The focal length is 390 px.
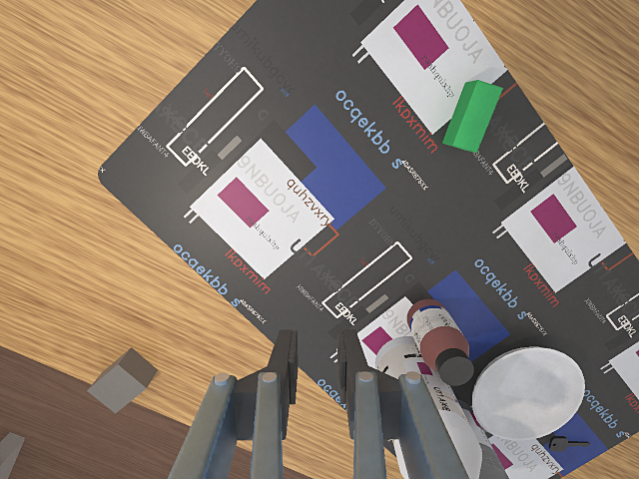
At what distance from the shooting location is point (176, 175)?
38.0 cm

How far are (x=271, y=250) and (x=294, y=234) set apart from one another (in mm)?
30

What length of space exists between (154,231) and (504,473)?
1.380 feet

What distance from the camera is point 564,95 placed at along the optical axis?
362mm

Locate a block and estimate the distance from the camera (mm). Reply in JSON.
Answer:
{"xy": [472, 115], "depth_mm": 335}

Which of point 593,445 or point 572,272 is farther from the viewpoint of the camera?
point 593,445

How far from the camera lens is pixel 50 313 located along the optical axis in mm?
425

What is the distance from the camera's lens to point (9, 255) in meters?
0.404

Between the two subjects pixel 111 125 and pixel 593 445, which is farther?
pixel 593 445

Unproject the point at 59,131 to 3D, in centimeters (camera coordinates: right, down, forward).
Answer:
(-24.5, -10.2, 36.7)

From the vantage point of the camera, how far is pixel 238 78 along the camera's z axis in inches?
13.94

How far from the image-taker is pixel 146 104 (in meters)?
0.360

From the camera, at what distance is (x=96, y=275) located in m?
0.412

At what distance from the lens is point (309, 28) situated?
0.342 m

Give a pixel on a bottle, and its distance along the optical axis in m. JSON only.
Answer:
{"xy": [440, 341], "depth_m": 0.355}

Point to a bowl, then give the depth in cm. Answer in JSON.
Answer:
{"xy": [527, 393], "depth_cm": 45.9}

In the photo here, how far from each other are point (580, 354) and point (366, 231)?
0.958 ft

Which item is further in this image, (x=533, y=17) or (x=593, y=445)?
(x=593, y=445)

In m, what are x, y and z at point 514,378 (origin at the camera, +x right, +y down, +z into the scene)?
(0.226, 0.161, 0.452)

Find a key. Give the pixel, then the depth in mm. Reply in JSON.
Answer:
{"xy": [564, 442], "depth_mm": 482}

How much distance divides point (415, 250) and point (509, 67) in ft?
0.625
